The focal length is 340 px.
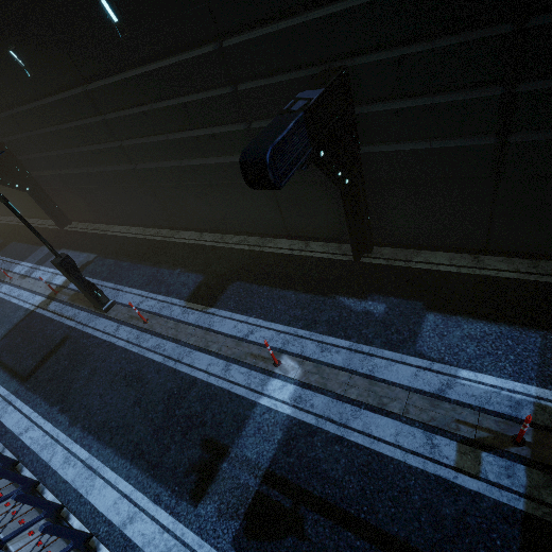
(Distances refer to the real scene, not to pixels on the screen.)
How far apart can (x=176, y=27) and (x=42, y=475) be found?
38.3 ft

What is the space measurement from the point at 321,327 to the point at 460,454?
407cm

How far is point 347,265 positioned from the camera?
10266 mm

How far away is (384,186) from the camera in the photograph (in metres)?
9.14

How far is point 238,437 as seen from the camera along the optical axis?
7323 millimetres

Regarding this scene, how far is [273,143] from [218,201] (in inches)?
298

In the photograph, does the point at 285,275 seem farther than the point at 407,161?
Yes

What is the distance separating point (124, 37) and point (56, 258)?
22.3 ft

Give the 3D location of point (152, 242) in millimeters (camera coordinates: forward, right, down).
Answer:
(15202, -5536, -1440)

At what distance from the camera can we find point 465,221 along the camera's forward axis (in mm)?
8755

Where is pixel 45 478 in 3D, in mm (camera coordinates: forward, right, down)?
(8036, -5764, 5060)

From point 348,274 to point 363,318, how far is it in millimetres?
1748

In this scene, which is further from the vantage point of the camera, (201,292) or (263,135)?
(201,292)

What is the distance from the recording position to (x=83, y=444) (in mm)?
8434

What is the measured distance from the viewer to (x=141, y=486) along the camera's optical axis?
23.5 ft

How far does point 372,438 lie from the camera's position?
650cm

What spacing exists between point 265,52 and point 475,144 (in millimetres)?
4961

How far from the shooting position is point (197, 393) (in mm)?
8523

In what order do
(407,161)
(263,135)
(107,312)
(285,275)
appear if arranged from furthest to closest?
1. (107,312)
2. (285,275)
3. (407,161)
4. (263,135)

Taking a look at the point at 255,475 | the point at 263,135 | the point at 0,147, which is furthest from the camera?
the point at 0,147

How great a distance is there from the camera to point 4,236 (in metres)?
22.3

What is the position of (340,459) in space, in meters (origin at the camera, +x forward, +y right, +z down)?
(6.40, 1.24, 3.57)

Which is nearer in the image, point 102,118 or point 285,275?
point 285,275
